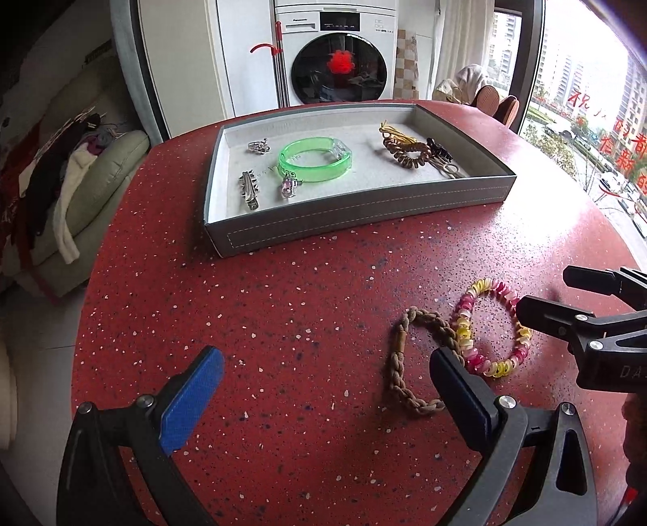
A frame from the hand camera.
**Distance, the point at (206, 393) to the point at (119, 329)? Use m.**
0.128

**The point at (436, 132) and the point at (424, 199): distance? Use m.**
0.190

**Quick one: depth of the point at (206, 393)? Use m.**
0.088

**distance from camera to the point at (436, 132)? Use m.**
0.285

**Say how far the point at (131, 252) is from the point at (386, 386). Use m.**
0.251

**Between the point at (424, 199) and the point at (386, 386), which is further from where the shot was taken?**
point at (424, 199)

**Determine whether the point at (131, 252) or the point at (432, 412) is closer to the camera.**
point at (432, 412)

